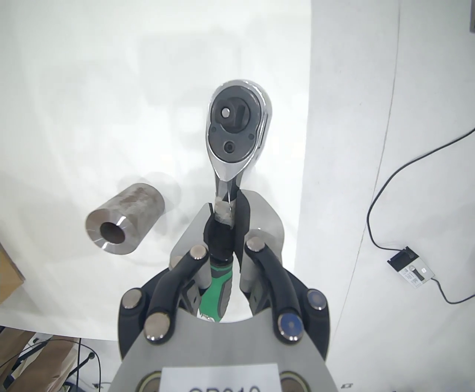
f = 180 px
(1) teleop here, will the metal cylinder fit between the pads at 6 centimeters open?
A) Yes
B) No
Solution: A
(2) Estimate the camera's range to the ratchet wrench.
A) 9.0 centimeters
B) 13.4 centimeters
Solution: A
